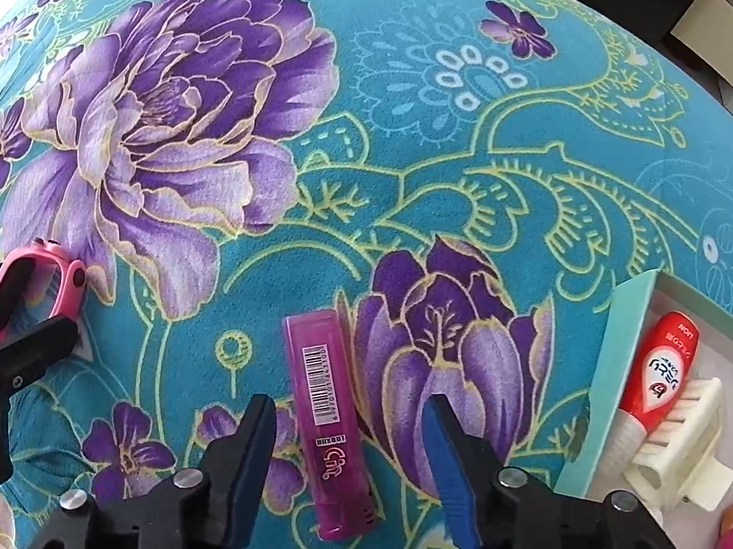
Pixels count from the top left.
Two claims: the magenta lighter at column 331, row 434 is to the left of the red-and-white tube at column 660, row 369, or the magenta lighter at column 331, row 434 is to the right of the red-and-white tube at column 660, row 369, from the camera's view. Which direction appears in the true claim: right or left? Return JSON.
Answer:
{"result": "left"}
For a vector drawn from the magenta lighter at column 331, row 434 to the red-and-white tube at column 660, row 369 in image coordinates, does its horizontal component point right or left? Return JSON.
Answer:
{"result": "right"}
